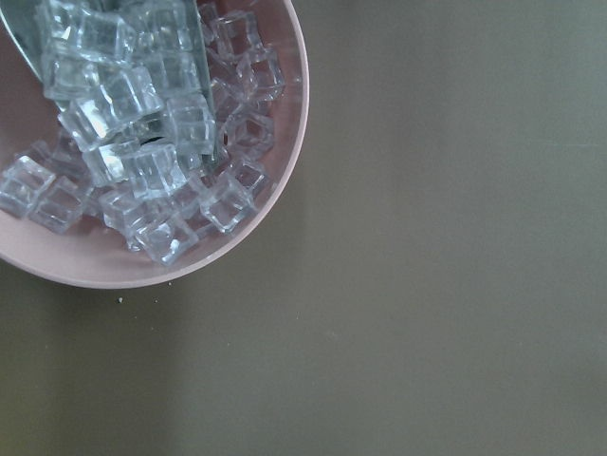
Find the depth of the spot at <229, 305>. approx. 32.3 cm
camera to the pink ice bowl at pixel <275, 189> distance pls approx. 22.3 cm
Of the spot at <415, 387> and the spot at <117, 236>, is the latter farther from the camera? no
What distance is the spot at <587, 142> from the camera at? approx. 32.5 cm
